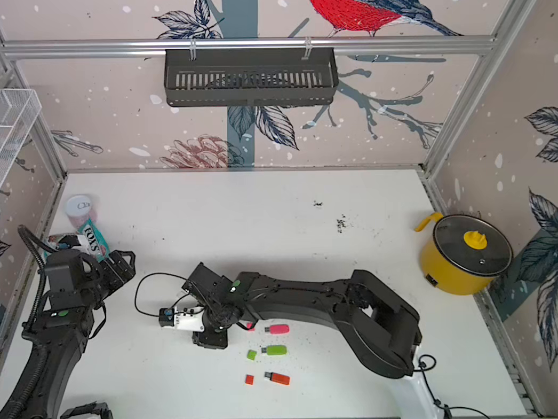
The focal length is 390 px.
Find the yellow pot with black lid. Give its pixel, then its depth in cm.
(462, 254), 92.5 cm
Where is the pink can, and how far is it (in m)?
(80, 209), 1.075 m
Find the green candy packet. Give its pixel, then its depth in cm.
(102, 242), 103.6 cm
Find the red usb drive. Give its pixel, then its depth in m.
(270, 375), 0.833 m
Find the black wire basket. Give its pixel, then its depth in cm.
(235, 76), 108.1 cm
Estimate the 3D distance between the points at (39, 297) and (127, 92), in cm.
63.1
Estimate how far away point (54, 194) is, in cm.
124.7
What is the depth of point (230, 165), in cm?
126.9
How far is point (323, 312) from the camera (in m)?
0.54
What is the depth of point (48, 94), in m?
1.07
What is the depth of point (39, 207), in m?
1.19
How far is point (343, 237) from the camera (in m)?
1.08
